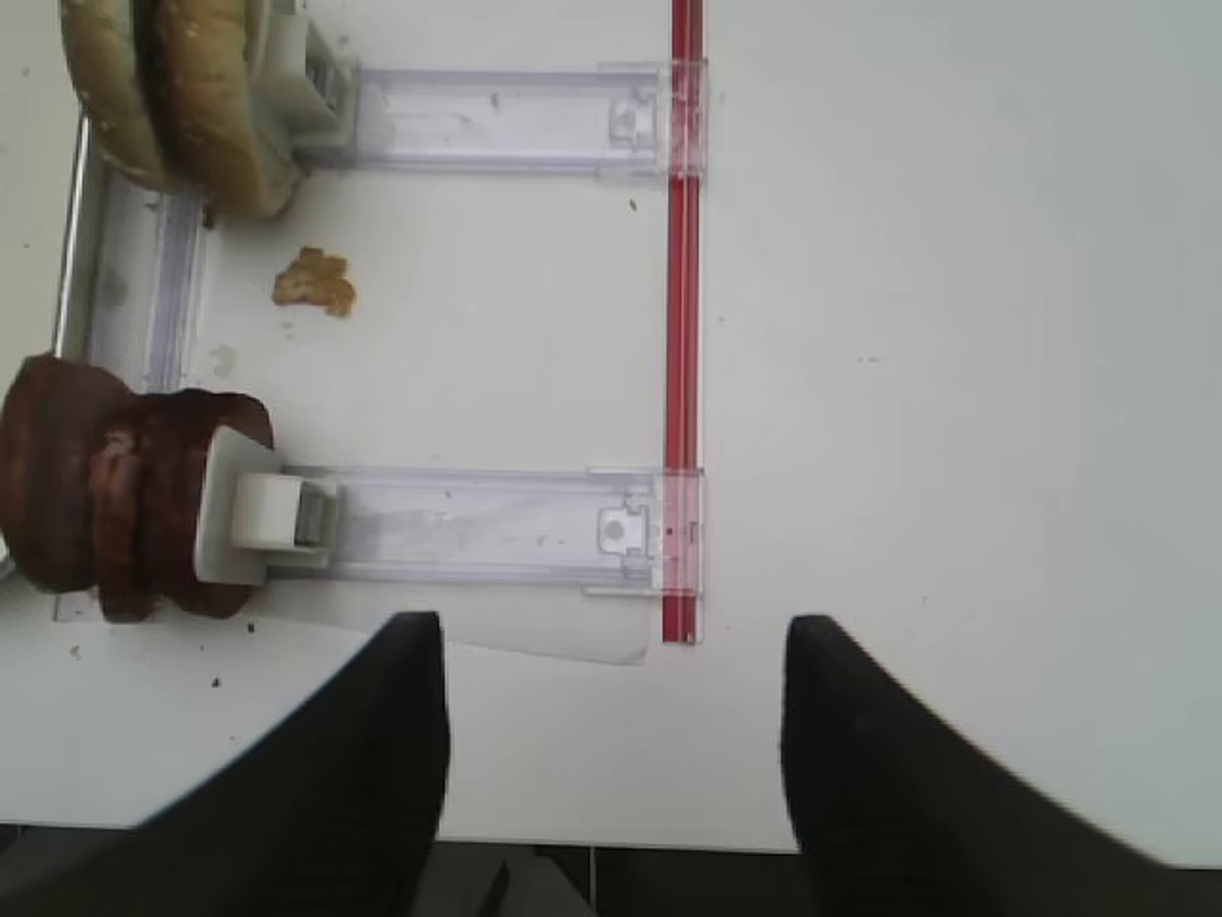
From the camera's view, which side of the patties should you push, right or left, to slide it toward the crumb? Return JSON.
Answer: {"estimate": "left"}
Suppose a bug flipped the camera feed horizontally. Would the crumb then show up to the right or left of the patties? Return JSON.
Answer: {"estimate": "left"}
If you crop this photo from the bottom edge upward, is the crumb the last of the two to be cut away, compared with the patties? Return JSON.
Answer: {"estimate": "yes"}
